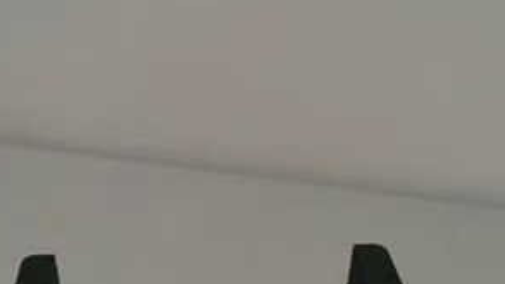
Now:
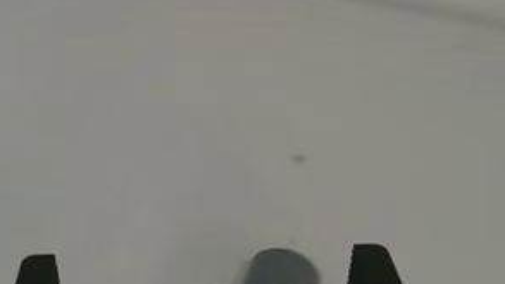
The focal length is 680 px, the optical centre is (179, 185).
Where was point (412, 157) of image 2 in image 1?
[217, 283]
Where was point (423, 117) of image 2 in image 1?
[228, 251]
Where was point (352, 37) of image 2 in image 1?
[175, 190]
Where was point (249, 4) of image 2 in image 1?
[89, 169]
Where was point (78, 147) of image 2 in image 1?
out of view
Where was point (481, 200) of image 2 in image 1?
out of view
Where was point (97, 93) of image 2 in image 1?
out of view
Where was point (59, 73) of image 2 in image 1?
out of view
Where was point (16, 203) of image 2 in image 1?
out of view
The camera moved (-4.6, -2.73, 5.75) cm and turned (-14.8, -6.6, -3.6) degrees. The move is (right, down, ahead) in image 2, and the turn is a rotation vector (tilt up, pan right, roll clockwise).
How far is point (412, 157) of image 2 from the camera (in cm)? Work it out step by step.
In image 1: (217, 283)
Lens distortion: small
Corrected for the turn = (217, 283) rotated by (14.8, 6.6, 3.6) degrees = (296, 111)
Shift in x = 296 - 412 = -116 px
Pixels from centre = 296 - 179 = 117 px
Depth = (focal length * move right - pixels from centre * move ahead) / shift = (680 * (-4.6) - 117 * 5.75) / (-116) = (-3128 - 672.75) / (-116) = -3800.75 / (-116) = 32.8 cm
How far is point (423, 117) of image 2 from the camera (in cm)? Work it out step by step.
In image 1: (228, 251)
Lens distortion: small
Corrected for the turn = (228, 251) rotated by (14.8, 6.6, 3.6) degrees = (310, 79)
Shift in x = 310 - 423 = -113 px
Pixels from centre = 310 - 179 = 131 px
Depth = (focal length * move right - pixels from centre * move ahead) / shift = (680 * (-4.6) - 131 * 5.75) / (-113) = (-3128 - 753.25) / (-113) = -3881.25 / (-113) = 34.3 cm
